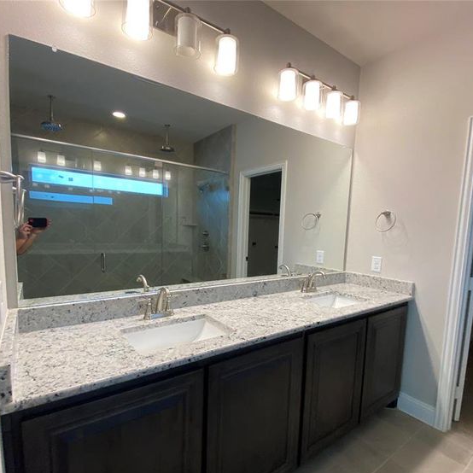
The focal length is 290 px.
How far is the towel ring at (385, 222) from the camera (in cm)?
216.2
